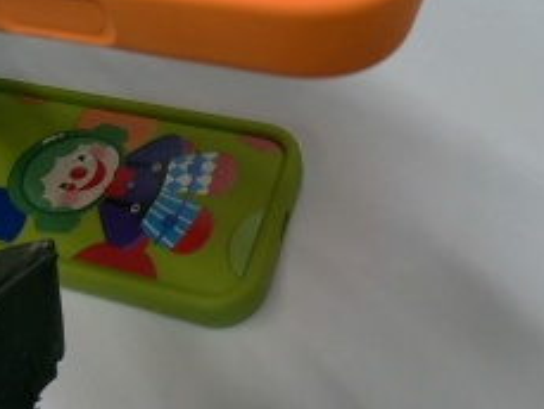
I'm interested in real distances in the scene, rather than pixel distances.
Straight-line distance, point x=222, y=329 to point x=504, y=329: 8.3 cm.
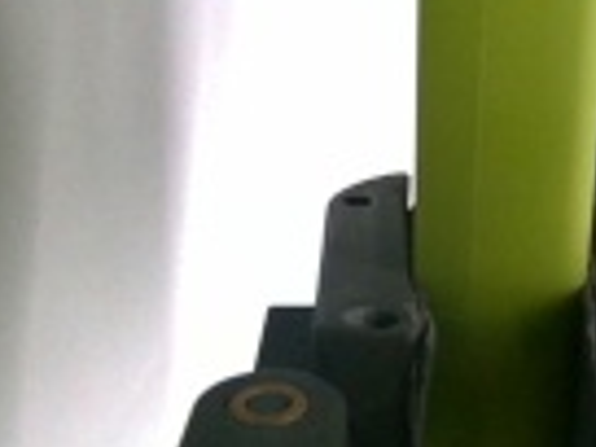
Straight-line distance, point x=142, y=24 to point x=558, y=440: 12.9 cm.
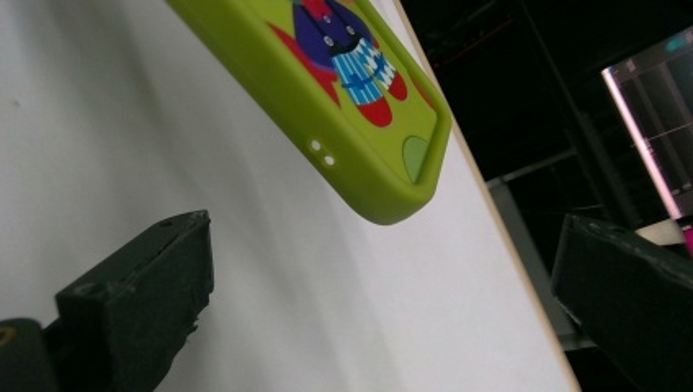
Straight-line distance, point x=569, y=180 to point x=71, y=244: 146.9 cm.
